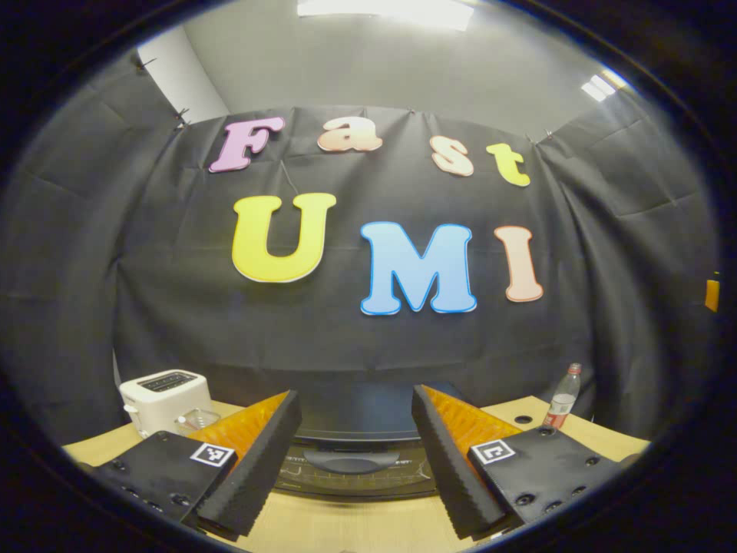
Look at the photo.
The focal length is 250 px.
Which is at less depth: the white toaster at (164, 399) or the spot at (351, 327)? white toaster at (164, 399)
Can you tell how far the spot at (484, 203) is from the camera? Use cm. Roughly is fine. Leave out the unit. 83
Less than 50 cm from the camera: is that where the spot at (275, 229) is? no
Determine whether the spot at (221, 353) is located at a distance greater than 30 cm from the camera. yes
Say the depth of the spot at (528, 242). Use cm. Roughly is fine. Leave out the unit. 81
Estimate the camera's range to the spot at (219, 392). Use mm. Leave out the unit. 574
